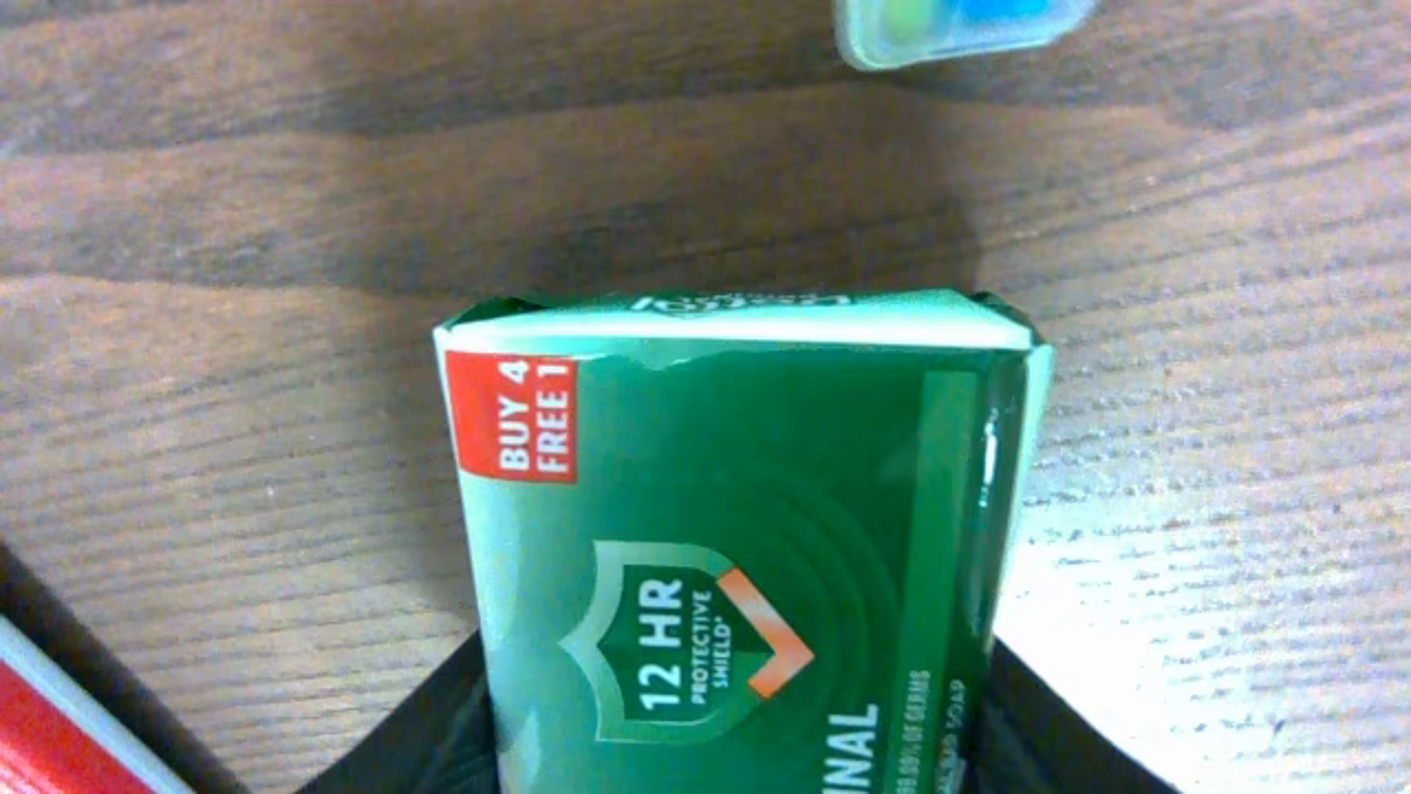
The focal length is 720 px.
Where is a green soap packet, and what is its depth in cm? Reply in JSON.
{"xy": [741, 455], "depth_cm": 6.1}
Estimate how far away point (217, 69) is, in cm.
8.1
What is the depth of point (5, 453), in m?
0.099
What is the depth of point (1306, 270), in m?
0.080
